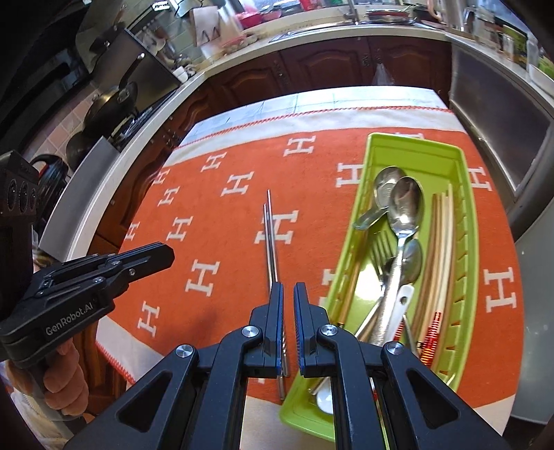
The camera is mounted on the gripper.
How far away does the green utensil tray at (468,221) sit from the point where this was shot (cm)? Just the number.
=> 14.1
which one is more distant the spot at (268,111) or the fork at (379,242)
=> spot at (268,111)
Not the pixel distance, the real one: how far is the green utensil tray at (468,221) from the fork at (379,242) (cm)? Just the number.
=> 9.6
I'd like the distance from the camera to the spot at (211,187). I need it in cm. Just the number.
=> 33.5
